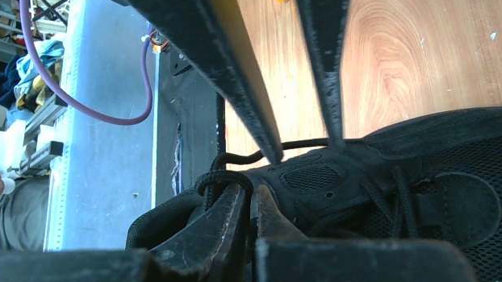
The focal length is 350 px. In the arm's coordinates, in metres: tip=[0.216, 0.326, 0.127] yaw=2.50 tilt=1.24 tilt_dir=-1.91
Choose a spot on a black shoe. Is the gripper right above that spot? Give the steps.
Black shoe: pixel (484, 178)
Going straight down, the gripper lands at: (287, 194)
Gap right in the image ~ 0.080 m
Gap up in the image ~ 0.001 m
Image right, in the arm's axes = (cos(yaw), sin(yaw)) = (cos(2.50), sin(2.50)) = (-0.801, 0.598)
Image up, in the arm's axes = (-sin(yaw), cos(yaw)) = (-0.598, -0.801)
Move = gap right * image right + gap up * image up = 0.080 * (-0.801, 0.598) + 0.001 * (-0.598, -0.801) = (-0.065, 0.047) m
New position = tip + move = (0.216, 0.326) + (-0.065, 0.047) = (0.151, 0.373) m
Distance to move = sqrt((-0.065)**2 + 0.047**2) = 0.080 m
Lined up (within 0.02 m)? 0.080 >= 0.02, so no
